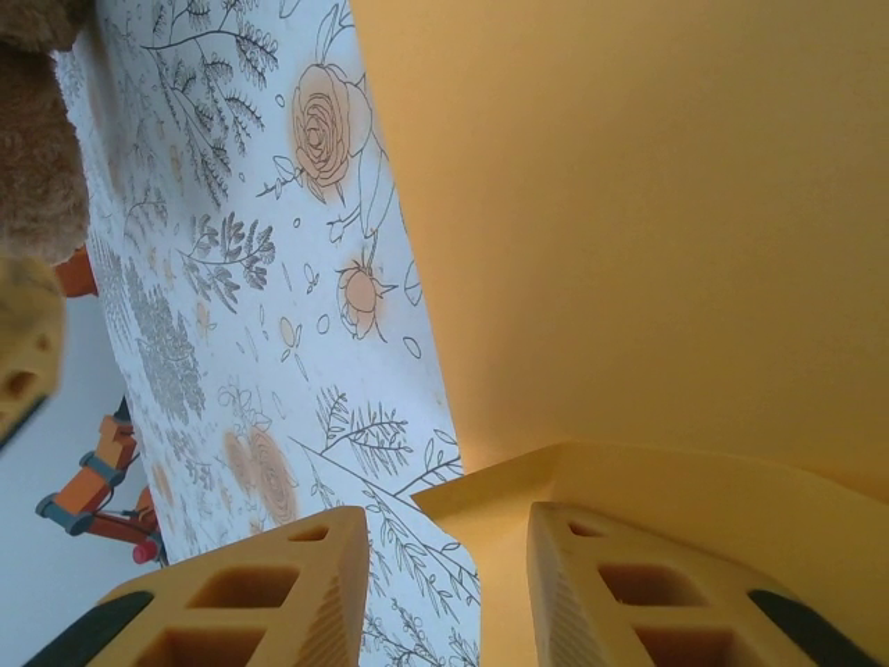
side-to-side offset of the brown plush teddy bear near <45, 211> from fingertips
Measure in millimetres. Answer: Something like 191 mm left.
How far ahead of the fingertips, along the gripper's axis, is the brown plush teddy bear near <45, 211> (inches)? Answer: Roughly 7.4 in.
